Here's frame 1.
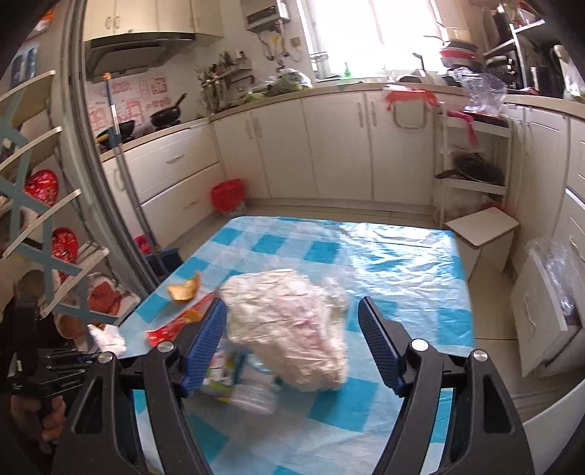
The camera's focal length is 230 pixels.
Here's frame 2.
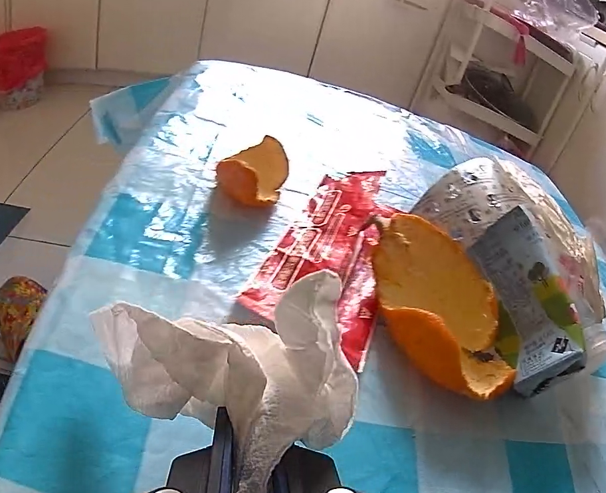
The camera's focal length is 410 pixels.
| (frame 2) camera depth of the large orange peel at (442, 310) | 19.7 centimeters. |
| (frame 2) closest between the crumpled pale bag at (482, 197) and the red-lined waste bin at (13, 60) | The crumpled pale bag. |
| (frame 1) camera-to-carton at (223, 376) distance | 17.0 centimeters. |
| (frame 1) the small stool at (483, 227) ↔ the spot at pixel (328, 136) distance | 94.3 centimeters. |
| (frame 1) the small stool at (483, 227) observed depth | 59.5 centimeters. |
